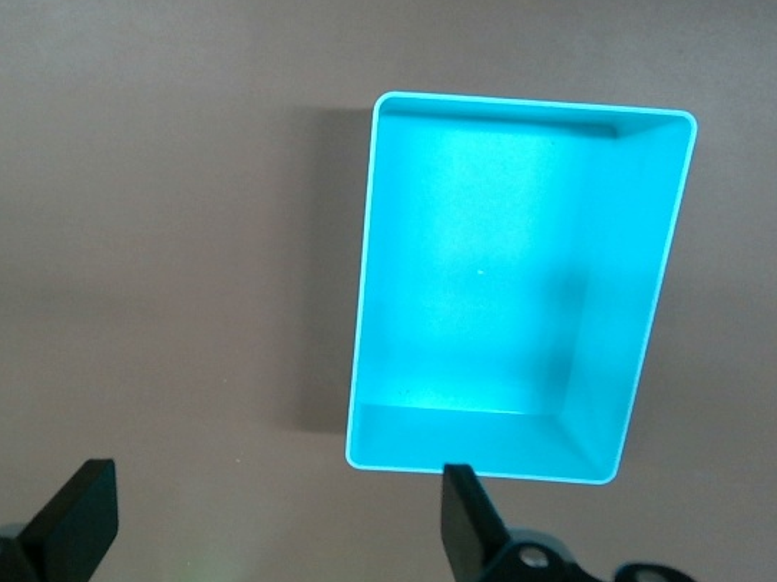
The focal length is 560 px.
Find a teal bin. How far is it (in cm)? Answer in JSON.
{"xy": [521, 217], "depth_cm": 52.8}
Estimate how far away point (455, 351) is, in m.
0.56
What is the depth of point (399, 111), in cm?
50.3
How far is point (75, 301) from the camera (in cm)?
56.7
